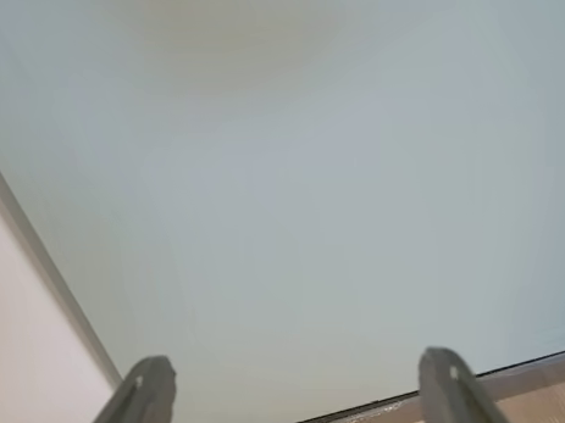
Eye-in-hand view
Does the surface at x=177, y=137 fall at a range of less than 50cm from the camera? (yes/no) Yes.
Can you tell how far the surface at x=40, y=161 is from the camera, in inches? 12.4in or so.
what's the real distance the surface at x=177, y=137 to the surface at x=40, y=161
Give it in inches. 2.8in or so.
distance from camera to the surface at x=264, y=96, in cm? Close to 31.9cm.
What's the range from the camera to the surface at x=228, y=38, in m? It's 0.298m away.
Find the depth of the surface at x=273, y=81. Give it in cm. Approximately 31.5cm.
